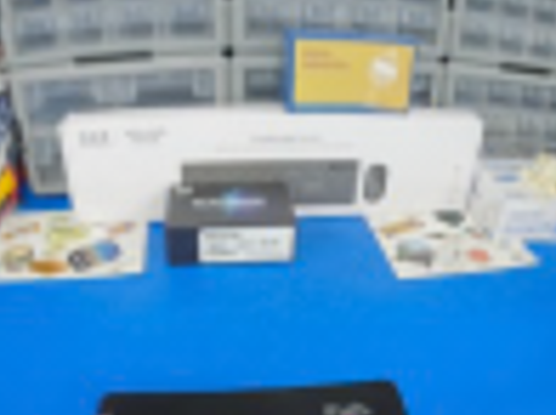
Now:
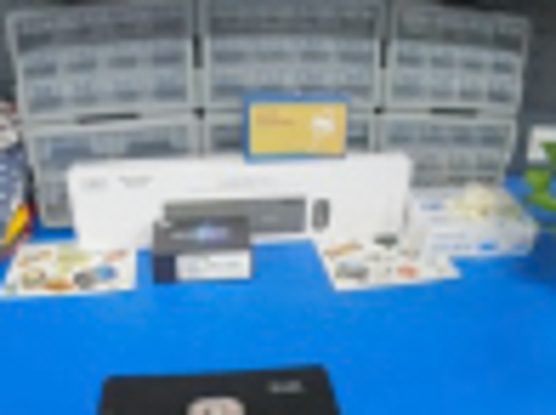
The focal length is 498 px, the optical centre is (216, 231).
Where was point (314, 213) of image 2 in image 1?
[368, 181]
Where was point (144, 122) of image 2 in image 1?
[160, 63]
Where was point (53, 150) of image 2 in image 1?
[46, 99]
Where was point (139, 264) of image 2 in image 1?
[150, 240]
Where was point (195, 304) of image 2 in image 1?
[223, 293]
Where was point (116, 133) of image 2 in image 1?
[124, 77]
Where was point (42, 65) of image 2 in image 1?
out of view
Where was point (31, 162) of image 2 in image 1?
[18, 114]
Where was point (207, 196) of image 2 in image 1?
[235, 156]
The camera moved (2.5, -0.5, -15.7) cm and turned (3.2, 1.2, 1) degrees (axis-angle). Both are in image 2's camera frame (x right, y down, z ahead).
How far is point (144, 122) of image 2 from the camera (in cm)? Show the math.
Match in image 1: (160, 63)
Lens distortion: too large to triangulate
Depth by eye ≈ 76.8 cm
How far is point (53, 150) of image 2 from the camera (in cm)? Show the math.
Match in image 1: (46, 99)
Lens distortion: too large to triangulate
Depth by eye ≈ 78.1 cm
